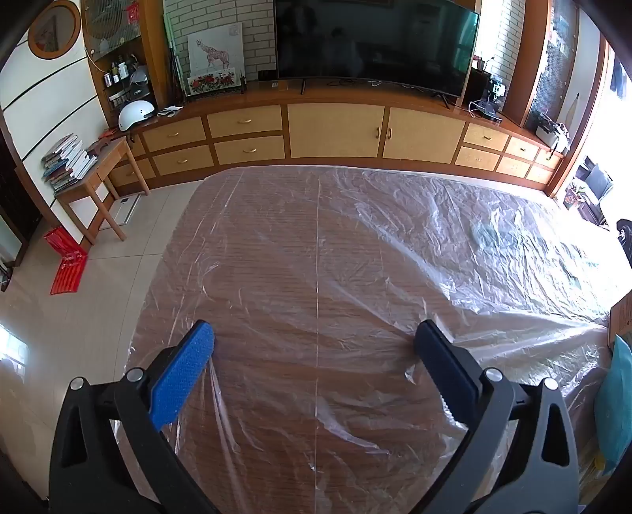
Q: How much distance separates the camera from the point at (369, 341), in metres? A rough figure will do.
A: It's roughly 0.10 m from the lens.
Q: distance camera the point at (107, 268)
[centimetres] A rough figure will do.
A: That's 104 cm.
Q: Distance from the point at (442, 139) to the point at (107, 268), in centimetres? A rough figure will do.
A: approx 221 cm
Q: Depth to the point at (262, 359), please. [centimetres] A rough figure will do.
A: About 10 cm from the camera.
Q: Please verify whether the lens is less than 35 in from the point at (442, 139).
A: no
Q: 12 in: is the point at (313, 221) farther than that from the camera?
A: no
